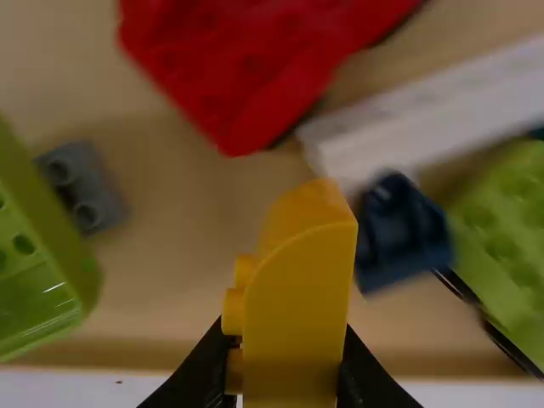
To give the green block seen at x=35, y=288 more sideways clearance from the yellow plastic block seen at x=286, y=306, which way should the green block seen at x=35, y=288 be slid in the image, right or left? left
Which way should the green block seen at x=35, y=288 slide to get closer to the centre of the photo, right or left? right
